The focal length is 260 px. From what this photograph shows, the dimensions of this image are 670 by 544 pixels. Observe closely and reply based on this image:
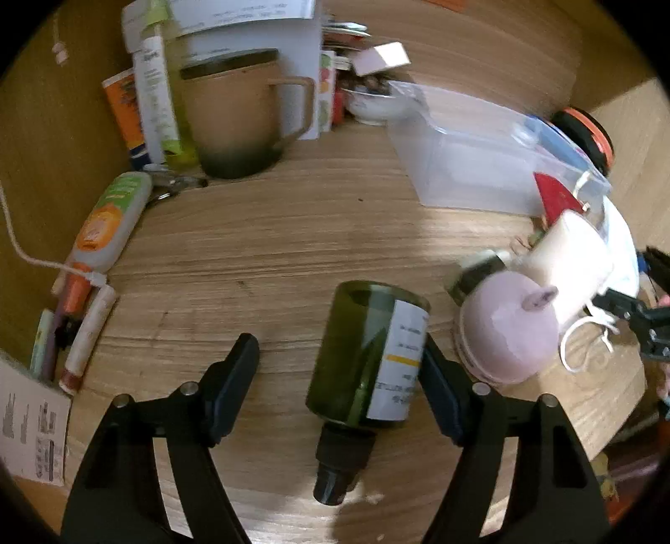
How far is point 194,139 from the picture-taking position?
181 millimetres

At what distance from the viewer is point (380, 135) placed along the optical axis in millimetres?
285

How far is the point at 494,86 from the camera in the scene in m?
0.28

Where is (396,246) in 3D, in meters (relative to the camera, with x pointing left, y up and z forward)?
(-0.043, 0.017, 0.174)

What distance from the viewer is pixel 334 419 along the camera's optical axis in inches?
3.13

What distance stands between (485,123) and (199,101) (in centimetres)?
31.9

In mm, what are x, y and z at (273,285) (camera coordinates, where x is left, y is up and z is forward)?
(36, -9, 151)

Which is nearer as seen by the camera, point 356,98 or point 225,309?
point 225,309

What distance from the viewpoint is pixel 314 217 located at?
0.617 feet

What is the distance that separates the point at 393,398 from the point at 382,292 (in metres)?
0.04

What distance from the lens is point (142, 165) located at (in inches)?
9.09

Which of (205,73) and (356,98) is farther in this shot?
(356,98)

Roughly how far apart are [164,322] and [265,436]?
0.09m

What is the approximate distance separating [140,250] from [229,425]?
0.17 metres

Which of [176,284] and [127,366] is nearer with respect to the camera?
[127,366]

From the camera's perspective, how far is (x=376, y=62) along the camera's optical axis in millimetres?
227

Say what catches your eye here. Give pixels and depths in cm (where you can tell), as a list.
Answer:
- tan mug (238, 112): 15.9 cm
- dark green bottle (364, 356): 8.3 cm
- tube (109, 221)
- wooden desk (292, 234): 17.7 cm

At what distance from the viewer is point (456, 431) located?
2.42 inches
